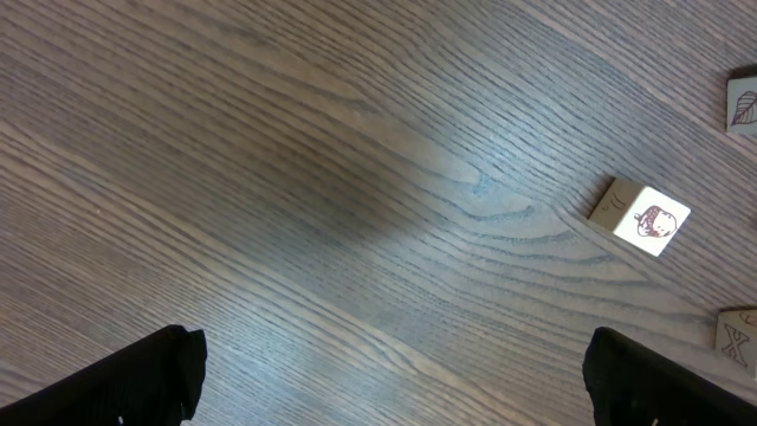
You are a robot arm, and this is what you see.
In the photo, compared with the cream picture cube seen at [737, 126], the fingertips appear lower.
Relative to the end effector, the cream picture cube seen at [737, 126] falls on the right.
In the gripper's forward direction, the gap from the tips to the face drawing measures 0.112m.
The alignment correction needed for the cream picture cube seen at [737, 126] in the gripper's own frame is 0.202m right and 0.022m up.
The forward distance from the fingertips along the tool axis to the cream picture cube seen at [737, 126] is 0.145m.
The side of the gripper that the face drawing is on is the right.
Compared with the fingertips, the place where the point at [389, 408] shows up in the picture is lower.
